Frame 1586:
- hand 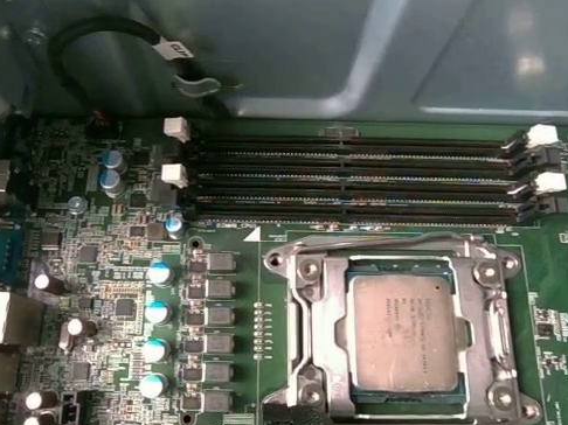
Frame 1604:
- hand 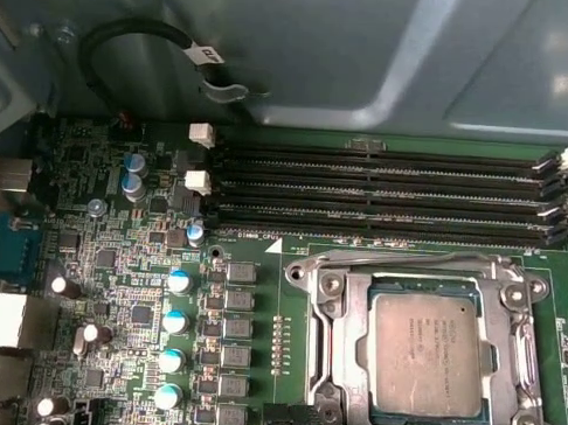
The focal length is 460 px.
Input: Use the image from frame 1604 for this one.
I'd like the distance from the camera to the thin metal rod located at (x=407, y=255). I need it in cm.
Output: 18.4 cm
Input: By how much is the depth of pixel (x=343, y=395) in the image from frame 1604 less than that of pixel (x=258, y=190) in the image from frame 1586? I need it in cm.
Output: 2.9 cm
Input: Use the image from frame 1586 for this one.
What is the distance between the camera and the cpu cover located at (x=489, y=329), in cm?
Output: 17.6 cm
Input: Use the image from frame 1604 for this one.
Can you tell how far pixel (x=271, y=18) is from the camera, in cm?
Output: 14.7 cm
